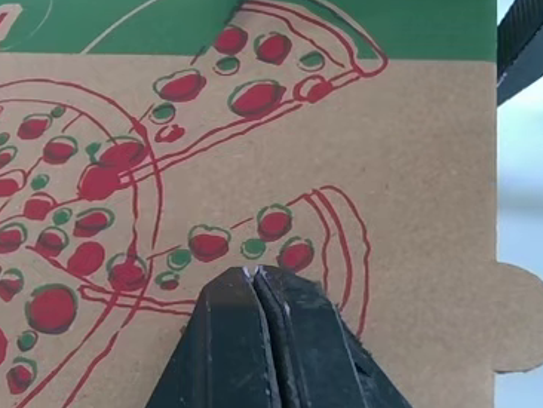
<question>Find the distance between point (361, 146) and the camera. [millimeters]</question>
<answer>125 mm</answer>
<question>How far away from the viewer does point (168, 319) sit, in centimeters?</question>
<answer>10 cm</answer>
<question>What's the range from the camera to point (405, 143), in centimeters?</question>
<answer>12 cm</answer>
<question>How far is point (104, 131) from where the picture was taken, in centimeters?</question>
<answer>14 cm</answer>
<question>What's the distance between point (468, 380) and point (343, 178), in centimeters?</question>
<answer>5 cm</answer>
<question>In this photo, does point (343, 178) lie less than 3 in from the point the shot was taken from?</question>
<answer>no</answer>
